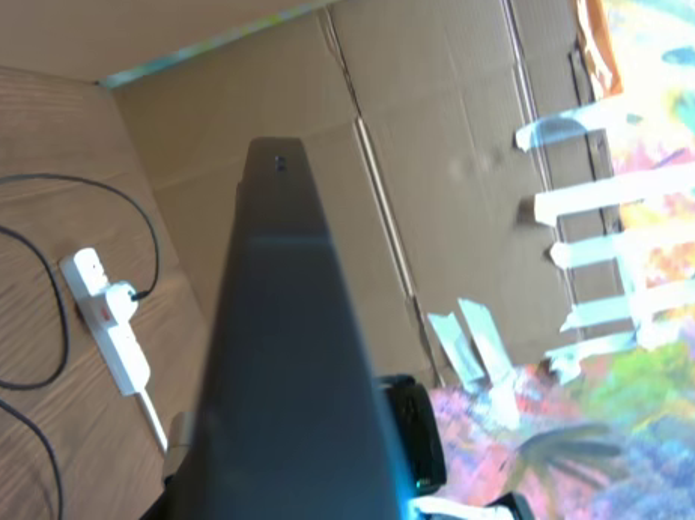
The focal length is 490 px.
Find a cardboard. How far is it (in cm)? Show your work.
Pixel: (430, 59)
Endpoints: (328, 9), (440, 314)
Size in the image = √((440 - 328)² + (314 - 9)²) = 325 px
Real size ≈ 63.2 cm
Distance = focal length · real size / size in the image = 490 · 63.2 / 325 = 95.3 cm
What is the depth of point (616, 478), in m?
1.061
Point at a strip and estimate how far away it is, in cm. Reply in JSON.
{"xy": [644, 184], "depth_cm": 90.4}
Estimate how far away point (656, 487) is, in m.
1.057
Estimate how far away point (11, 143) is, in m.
0.602
